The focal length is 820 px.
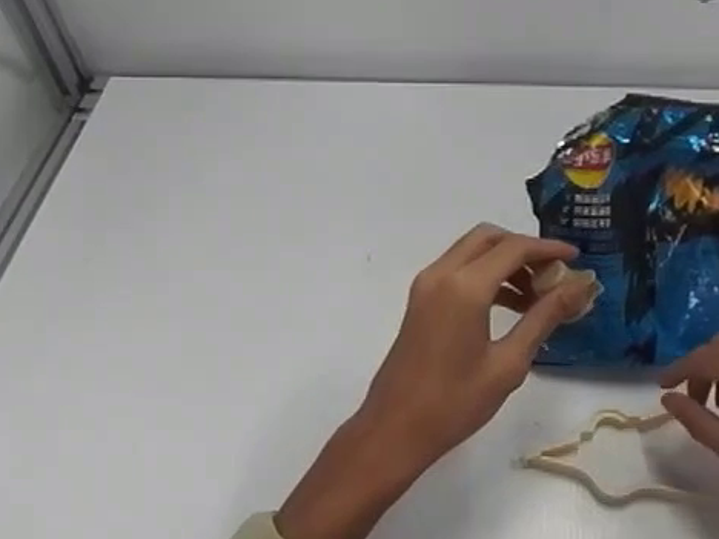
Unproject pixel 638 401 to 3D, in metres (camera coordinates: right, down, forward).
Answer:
(0.201, 0.097, 0.575)

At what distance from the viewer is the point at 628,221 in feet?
1.82

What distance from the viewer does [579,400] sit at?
1.935 feet

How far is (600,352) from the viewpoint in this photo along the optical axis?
0.58 m

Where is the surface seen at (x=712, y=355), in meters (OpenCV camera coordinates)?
(0.217, 0.056, 0.481)

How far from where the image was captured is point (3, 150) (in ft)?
2.88

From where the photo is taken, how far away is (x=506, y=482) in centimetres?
57.4

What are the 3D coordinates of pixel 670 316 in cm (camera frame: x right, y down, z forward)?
(22.5, 3.6, 57.0)

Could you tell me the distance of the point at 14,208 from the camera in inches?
35.69

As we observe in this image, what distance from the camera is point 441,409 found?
447 millimetres

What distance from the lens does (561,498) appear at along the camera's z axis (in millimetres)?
560

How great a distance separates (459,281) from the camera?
1.485 feet
